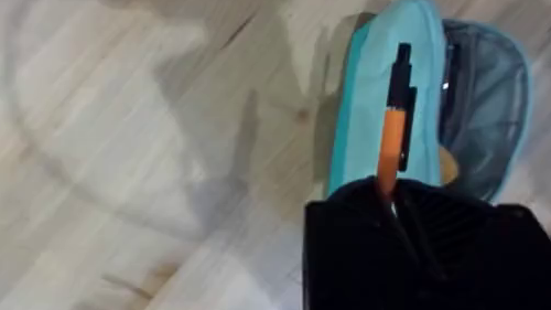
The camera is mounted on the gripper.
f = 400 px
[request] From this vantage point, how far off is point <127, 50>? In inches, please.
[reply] 11.6
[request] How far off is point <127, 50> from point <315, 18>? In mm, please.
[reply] 145
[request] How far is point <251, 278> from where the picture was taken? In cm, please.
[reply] 35.8
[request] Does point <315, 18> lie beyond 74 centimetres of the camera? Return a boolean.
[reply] False
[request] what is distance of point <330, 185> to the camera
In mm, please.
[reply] 339
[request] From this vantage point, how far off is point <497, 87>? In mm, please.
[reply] 293
